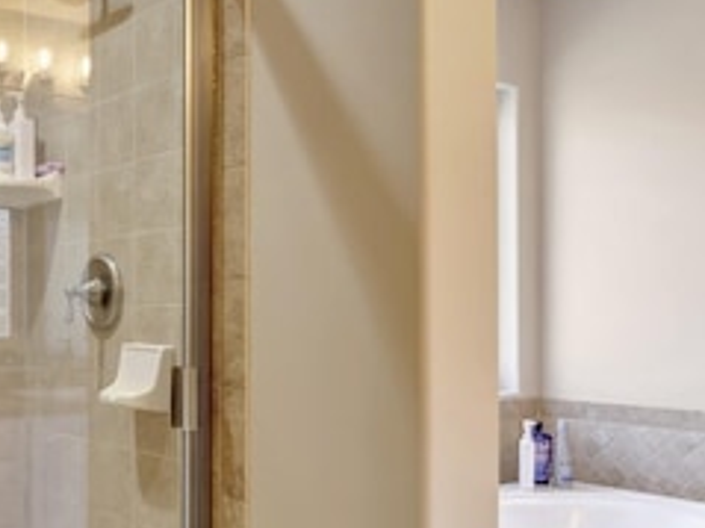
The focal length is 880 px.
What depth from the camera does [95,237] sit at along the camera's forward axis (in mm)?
1832

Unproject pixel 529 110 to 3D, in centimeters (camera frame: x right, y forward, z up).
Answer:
(64, 374, 59)

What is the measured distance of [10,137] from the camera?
5.87 feet

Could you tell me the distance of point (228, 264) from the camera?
5.51ft

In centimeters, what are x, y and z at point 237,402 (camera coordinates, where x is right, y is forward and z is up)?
(-22, 164, -26)

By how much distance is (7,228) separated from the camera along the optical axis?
1.77m

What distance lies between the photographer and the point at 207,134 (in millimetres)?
1718

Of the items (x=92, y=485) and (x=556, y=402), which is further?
(x=556, y=402)

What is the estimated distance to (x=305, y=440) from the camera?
4.95 ft

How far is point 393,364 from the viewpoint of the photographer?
1.37 m

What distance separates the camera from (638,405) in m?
3.46

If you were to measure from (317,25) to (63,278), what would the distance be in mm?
765

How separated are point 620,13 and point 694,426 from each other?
4.90 ft

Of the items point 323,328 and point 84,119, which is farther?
point 84,119

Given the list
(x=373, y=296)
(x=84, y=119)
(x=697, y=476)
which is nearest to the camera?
(x=373, y=296)

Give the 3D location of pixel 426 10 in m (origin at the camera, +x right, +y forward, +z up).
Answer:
(0.09, 1.36, 0.37)

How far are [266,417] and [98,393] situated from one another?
449 millimetres

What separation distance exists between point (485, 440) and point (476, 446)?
0.9 inches

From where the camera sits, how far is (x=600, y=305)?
3569 millimetres

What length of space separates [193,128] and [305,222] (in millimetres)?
354

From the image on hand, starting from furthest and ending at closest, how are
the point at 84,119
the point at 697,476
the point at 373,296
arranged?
1. the point at 697,476
2. the point at 84,119
3. the point at 373,296

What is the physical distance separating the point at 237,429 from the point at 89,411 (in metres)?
0.40

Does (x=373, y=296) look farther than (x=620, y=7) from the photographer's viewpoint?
No
